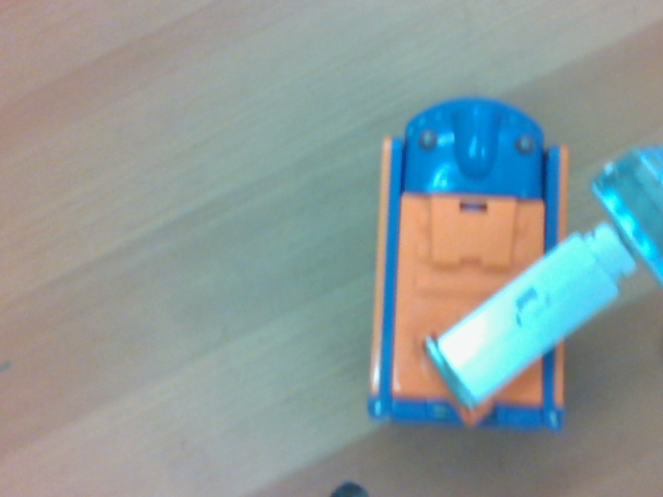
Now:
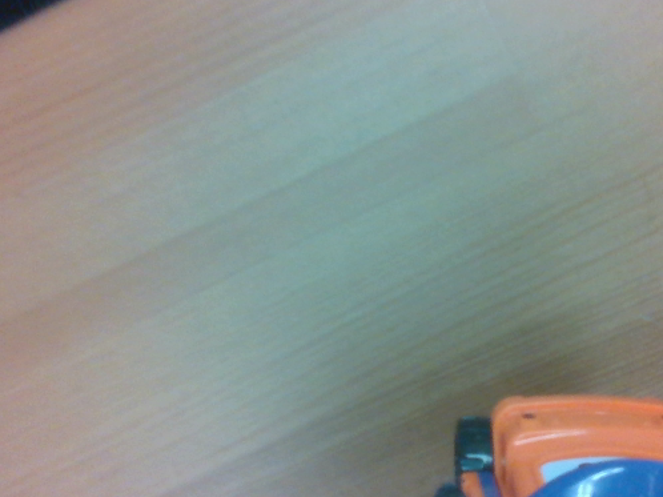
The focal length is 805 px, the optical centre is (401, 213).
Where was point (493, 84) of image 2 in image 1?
out of view
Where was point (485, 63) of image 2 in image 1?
out of view
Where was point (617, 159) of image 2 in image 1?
out of view
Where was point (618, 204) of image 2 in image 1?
[445, 23]
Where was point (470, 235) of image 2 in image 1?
[335, 49]
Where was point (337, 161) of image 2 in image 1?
out of view
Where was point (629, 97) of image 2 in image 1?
out of view
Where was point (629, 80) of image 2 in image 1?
out of view
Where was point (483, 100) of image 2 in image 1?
out of view
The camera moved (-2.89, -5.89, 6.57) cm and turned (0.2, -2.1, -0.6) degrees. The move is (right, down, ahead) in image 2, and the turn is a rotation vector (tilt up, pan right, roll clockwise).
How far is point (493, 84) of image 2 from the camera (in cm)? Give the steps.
Same point in image 1: out of view, so can't triangulate
Depth: about 20.3 cm
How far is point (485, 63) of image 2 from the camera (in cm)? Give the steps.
Same point in image 1: out of view, so can't triangulate
Depth: about 20.2 cm
